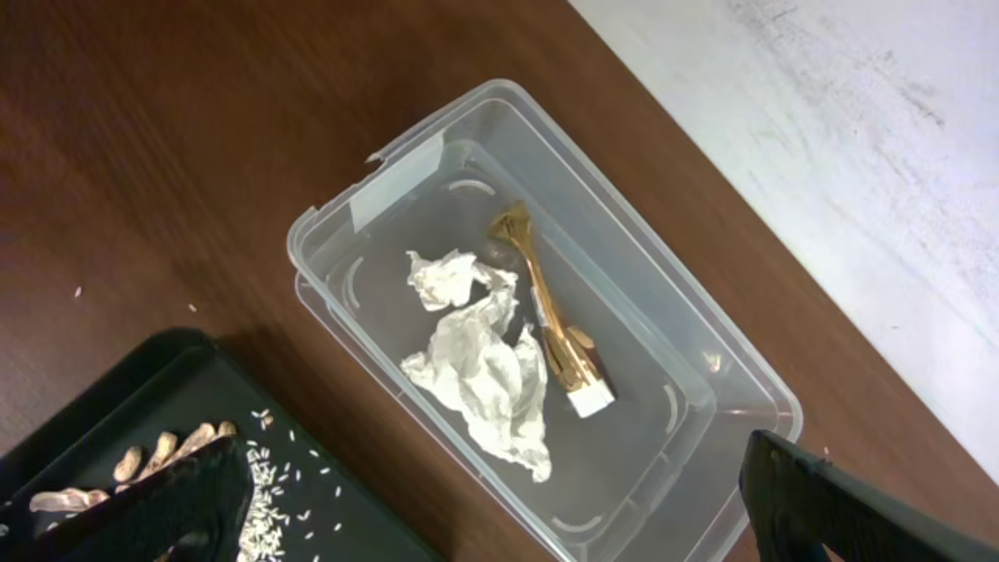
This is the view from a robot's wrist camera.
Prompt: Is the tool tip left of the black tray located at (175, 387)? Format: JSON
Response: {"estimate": false}

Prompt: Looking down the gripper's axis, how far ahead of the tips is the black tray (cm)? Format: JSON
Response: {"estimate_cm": 19.7}

